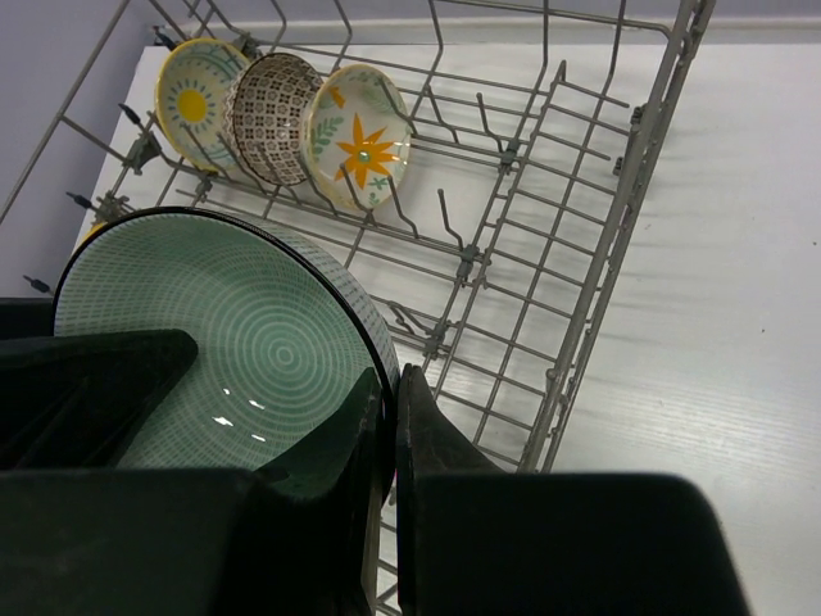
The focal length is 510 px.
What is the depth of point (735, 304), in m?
0.416
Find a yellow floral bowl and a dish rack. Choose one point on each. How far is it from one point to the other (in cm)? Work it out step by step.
Yellow floral bowl: at (354, 128), depth ≈ 47.8 cm
Dish rack: at (489, 272), depth ≈ 45.5 cm
Offset in the image plane ≈ 18.5 cm
Depth offset = 47.8 - 45.5 = 2.3 cm
Total distance = √(offset in the image plane² + depth offset²) = √(18.5² + 2.3²) = 18.6 cm
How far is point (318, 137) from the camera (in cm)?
45.1
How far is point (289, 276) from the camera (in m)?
0.167
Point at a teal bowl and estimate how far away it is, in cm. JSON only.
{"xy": [286, 330], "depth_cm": 18.2}
